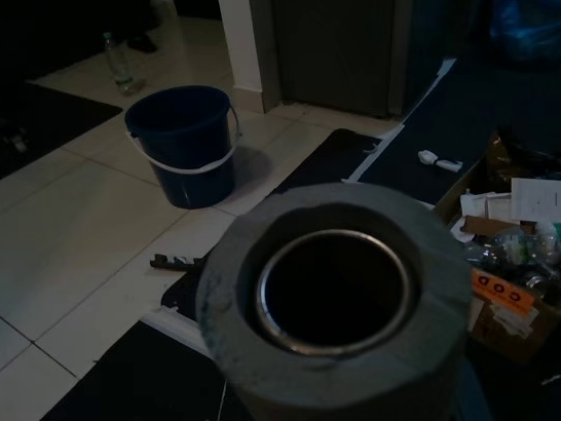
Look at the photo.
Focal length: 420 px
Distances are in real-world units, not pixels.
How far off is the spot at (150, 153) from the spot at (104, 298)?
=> ~41 centimeters.
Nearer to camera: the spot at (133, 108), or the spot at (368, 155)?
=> The spot at (133, 108).
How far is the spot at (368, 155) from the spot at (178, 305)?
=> ~81 centimeters.
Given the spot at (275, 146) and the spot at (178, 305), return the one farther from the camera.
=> The spot at (275, 146).
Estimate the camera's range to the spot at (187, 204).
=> ~132 centimeters.
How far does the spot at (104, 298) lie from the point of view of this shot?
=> ~107 centimeters.
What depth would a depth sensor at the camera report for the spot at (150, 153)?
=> ~121 centimeters.
